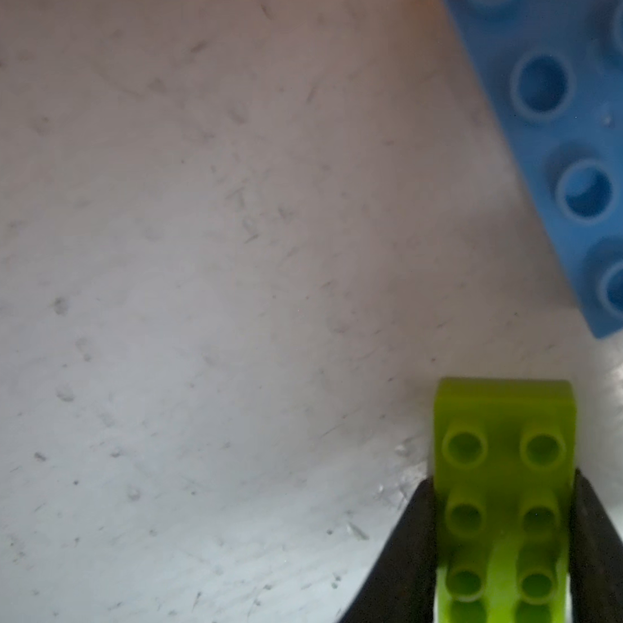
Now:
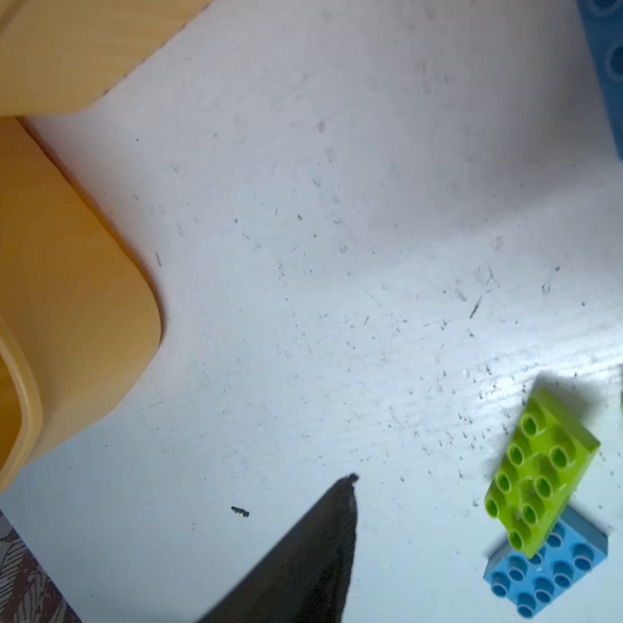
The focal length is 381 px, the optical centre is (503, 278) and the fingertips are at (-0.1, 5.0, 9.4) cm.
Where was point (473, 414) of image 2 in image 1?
out of view
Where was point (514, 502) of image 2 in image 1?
out of view
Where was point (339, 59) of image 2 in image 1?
[78, 195]
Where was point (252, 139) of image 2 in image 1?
out of view
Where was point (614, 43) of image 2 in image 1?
[568, 166]
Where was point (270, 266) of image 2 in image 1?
out of view
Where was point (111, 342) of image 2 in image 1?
out of view
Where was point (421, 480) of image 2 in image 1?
out of view
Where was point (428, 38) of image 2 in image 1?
[242, 154]
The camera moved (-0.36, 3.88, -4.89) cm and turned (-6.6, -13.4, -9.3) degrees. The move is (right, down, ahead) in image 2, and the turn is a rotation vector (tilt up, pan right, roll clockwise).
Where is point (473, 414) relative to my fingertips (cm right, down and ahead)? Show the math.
Match in image 1: out of view, so can't triangulate
Estimated depth ~ 18.0 cm
Right of the camera ~ -1.4 cm
Down from the camera ~ 6.0 cm
Offset = (right, down, depth) - fingertips = (-1.4, 6.0, 18.0) - (-0.1, 5.0, 9.4) = (-1.3, 1.0, 8.6) cm
Between the fingers? no
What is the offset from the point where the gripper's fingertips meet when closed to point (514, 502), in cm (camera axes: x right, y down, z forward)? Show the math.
Match in image 1: out of view, so can't triangulate
Estimated depth ~ 16.9 cm
Right of the camera ~ 0.5 cm
Down from the camera ~ 9.3 cm
Offset = (right, down, depth) - fingertips = (0.5, 9.3, 16.9) - (-0.1, 5.0, 9.4) = (0.6, 4.3, 7.5) cm
Between the fingers? no
